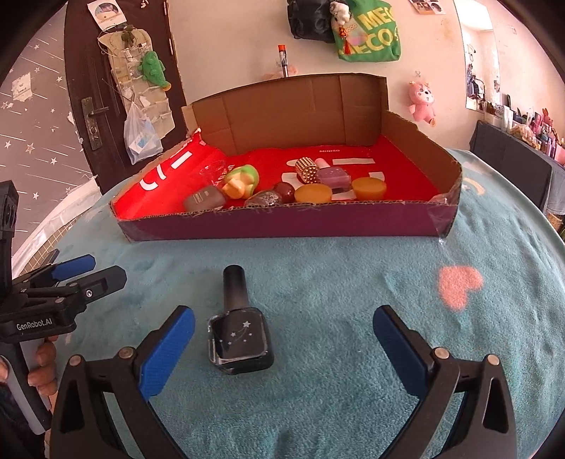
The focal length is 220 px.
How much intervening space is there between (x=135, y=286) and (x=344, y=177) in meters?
0.25

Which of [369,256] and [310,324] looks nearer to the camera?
[310,324]

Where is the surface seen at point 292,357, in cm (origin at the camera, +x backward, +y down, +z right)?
(-11.3, 6.5, 0.6)

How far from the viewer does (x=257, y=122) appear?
0.35m

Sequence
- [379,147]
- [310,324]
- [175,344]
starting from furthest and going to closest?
[379,147], [310,324], [175,344]

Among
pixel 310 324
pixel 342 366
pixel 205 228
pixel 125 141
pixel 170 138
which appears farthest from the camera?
pixel 170 138

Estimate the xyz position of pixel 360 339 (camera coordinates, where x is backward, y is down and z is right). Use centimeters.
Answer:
(-11.4, 5.6, 4.6)

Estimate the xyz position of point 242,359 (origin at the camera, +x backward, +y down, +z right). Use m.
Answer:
(-0.099, 0.059, -0.021)

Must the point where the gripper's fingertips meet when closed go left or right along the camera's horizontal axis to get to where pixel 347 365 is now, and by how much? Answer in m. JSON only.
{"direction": "right", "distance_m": 0.035}

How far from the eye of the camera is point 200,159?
0.35 metres

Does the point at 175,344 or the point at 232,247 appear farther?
the point at 232,247

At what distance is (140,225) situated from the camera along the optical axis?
0.20 metres

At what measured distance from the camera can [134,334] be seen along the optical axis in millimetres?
133

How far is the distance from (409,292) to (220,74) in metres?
1.42

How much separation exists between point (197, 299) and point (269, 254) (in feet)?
0.23

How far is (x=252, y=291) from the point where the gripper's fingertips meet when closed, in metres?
0.04

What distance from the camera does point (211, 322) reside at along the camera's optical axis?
0.390 ft

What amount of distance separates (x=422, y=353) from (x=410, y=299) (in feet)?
0.24

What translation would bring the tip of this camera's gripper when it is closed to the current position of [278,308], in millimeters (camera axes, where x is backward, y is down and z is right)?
(-12, 6, -4)

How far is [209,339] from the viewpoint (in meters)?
0.11

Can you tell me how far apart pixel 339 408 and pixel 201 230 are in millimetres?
183

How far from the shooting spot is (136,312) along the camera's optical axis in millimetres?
150

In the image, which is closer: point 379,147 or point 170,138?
point 379,147

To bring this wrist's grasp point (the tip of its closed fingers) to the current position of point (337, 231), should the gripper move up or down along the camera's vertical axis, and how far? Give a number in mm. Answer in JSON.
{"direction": "up", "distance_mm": 48}

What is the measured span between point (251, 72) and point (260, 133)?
38.29 inches

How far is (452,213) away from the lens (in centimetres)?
13.5

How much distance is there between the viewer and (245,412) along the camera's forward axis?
3.55 inches
